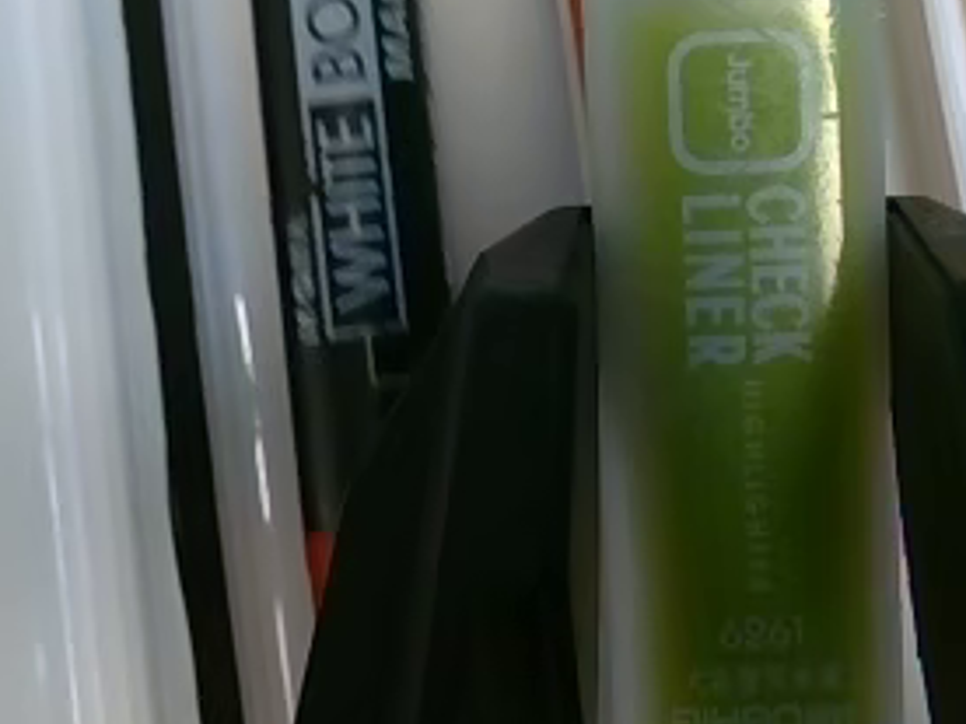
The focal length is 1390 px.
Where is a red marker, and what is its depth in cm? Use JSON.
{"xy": [341, 110], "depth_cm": 13.6}
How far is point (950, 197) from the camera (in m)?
0.143
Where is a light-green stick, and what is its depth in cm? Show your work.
Pixel: (719, 22)
Endpoints: (592, 155), (882, 143)
Size in the image = sqrt((882 - 592)^2 + (155 - 143)^2) = 290 px
True size: about 2.4 cm
Distance = focal length * true size / size in the image = 1390 * 2.4 / 290 = 11.5 cm
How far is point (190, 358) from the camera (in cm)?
14.2
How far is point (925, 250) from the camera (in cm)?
10.8
